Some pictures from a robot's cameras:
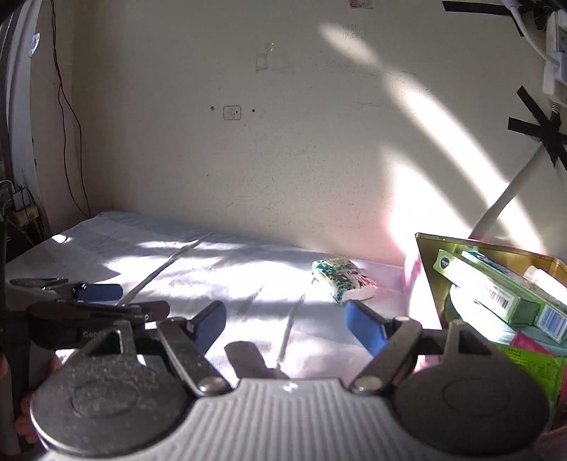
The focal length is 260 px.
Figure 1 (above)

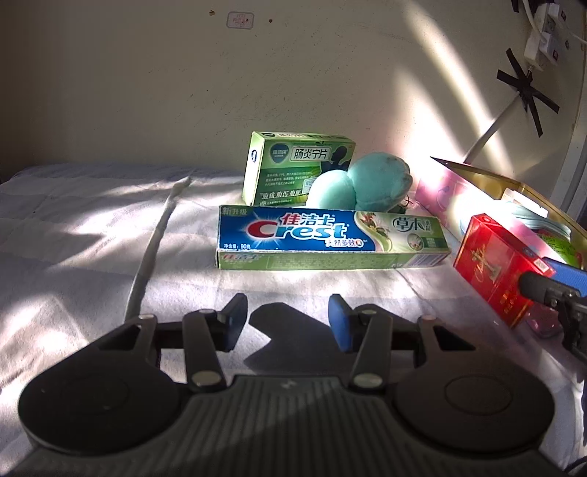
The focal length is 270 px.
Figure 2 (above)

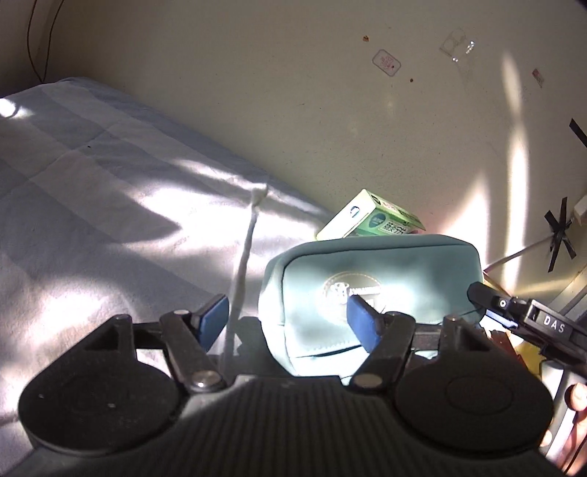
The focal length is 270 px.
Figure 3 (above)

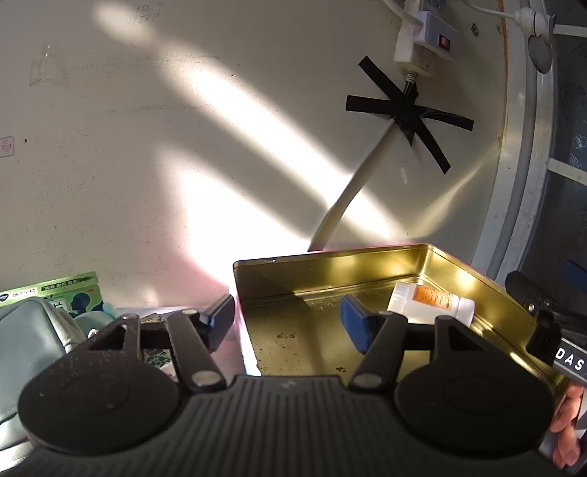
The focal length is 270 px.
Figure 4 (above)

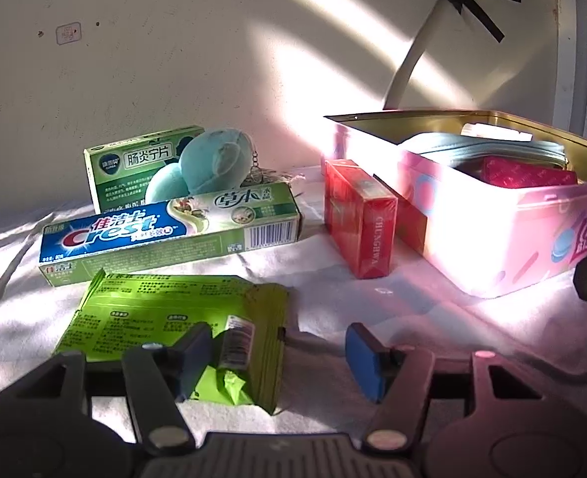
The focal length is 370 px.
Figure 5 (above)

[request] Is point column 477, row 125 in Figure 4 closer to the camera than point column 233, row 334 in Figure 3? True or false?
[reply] false
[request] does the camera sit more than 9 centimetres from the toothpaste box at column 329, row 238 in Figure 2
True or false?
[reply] true
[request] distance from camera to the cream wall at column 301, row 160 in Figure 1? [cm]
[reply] 37.1
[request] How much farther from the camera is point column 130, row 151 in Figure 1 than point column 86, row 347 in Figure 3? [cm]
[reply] 41.1
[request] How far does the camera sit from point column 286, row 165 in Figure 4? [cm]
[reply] 28.8
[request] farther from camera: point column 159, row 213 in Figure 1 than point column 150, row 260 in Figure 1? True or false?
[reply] true
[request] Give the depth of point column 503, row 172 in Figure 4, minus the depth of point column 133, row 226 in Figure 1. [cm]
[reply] -11.9
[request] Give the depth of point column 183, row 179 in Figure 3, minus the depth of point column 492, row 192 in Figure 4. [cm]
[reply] -14.5
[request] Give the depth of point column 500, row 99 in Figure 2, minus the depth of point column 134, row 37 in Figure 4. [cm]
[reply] 13.1
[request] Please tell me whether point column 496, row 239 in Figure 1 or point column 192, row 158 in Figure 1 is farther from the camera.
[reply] point column 192, row 158 in Figure 1
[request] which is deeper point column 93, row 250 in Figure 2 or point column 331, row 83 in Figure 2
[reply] point column 331, row 83 in Figure 2
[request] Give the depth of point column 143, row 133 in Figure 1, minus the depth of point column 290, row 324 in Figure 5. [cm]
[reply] 24.0
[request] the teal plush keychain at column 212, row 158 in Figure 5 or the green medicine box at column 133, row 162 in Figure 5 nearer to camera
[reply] teal plush keychain
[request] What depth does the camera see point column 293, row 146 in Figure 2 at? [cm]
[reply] 25.9
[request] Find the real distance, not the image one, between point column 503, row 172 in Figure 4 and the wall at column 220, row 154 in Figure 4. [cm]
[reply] 46.9
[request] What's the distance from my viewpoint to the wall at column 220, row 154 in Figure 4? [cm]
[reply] 26.5
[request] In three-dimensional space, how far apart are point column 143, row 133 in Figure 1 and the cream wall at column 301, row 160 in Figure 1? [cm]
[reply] 33.7
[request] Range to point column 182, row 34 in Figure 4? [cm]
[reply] 20.2
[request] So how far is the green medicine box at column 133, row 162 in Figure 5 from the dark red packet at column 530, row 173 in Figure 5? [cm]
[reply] 36.5
